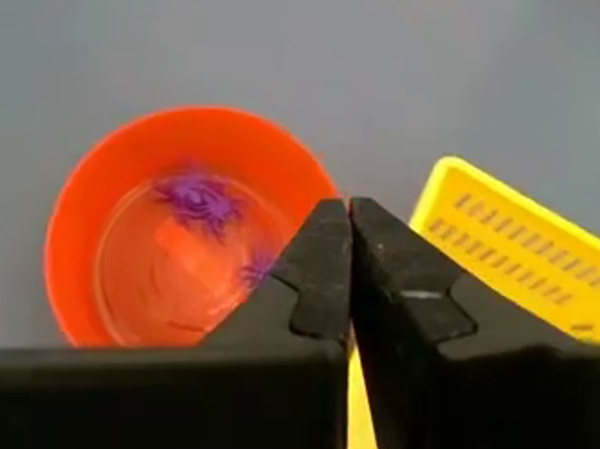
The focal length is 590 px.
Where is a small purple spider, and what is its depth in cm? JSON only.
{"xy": [200, 201], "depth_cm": 26.9}
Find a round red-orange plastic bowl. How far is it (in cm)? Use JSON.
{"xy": [236, 143], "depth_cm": 26.3}
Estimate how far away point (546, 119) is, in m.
0.344
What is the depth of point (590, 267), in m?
0.255
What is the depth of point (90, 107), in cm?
28.6
